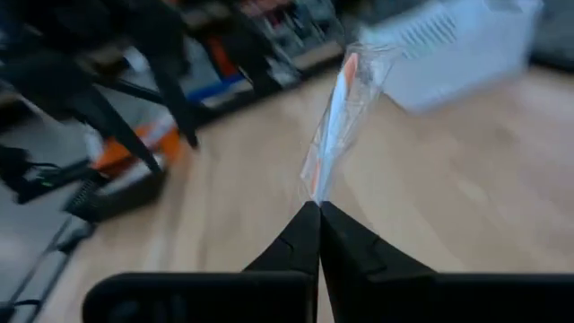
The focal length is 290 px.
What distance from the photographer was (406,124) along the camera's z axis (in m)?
0.389

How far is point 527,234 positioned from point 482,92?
0.748ft

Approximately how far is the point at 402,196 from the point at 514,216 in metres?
0.093

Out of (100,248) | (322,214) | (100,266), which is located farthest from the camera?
(100,248)

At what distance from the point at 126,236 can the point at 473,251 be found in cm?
43.6

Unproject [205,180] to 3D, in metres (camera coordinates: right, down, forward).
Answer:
(-0.133, 0.029, 0.466)

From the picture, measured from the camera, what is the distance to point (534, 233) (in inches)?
8.78

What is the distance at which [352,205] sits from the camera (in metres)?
0.312

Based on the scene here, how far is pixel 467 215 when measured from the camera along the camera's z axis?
25.5 cm

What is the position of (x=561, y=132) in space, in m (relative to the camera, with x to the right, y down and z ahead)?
(0.274, -0.030, 0.286)

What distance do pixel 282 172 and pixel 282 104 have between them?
223 mm

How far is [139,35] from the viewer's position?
16.4cm

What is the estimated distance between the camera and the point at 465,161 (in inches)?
11.89

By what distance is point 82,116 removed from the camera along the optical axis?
16.0 cm

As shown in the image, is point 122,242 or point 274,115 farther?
point 274,115

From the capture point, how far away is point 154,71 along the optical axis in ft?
0.553

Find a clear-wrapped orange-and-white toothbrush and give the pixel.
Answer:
(338, 117)

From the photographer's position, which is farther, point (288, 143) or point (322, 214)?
point (288, 143)
